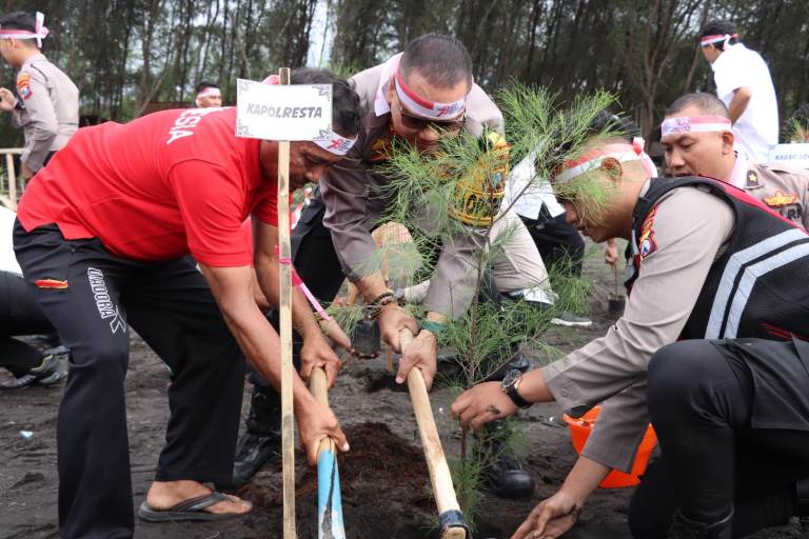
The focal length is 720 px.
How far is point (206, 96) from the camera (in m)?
8.156
